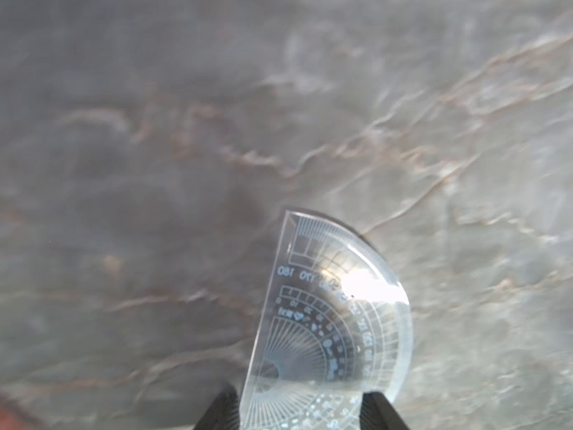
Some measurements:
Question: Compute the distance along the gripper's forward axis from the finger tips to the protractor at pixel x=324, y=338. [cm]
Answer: Approximately 1.0 centimeters.

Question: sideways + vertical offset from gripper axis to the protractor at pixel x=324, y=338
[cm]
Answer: Shift 1.0 centimeters to the right and 1.9 centimeters up.

